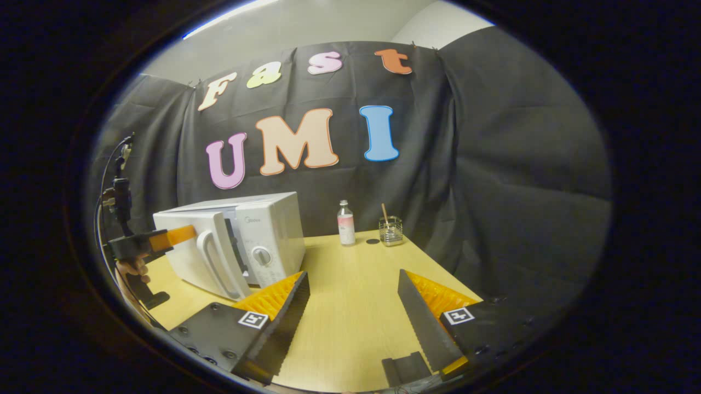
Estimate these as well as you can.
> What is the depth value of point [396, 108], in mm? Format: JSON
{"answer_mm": 709}
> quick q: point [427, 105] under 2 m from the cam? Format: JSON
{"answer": true}
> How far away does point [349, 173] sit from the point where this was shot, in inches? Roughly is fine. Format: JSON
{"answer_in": 30}
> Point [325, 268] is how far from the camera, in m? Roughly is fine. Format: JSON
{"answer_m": 0.49}
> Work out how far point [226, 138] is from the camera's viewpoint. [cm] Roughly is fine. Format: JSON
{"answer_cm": 69}
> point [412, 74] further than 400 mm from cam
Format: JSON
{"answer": true}
